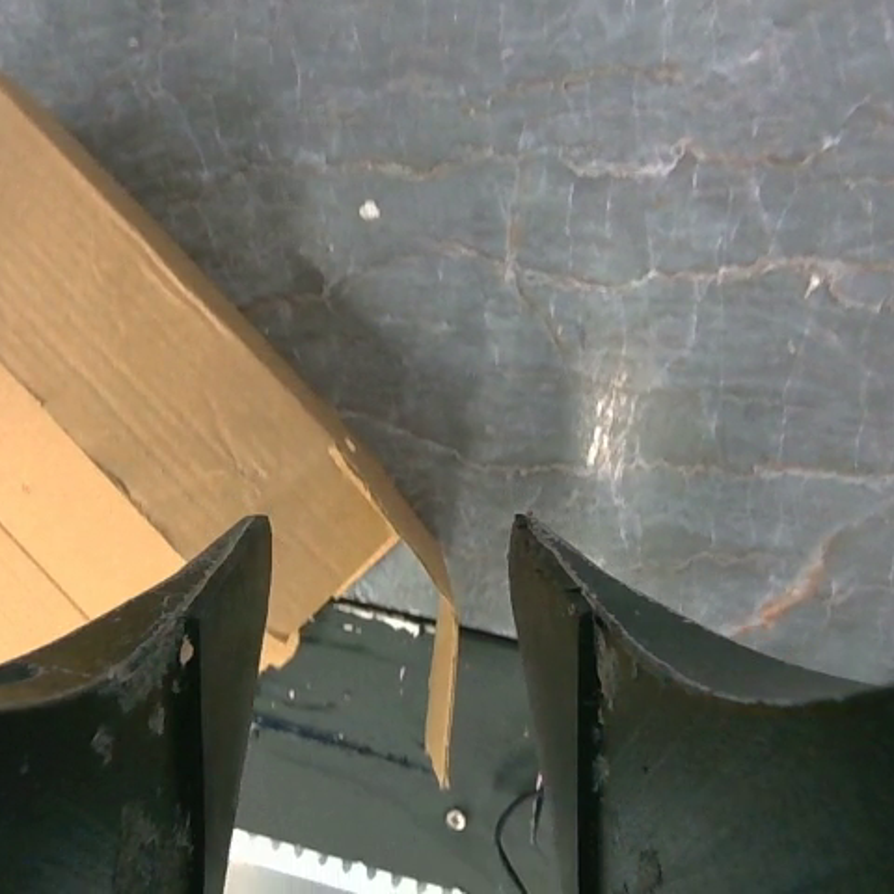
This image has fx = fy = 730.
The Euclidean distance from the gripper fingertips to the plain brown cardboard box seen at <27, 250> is 12.7 centimetres.
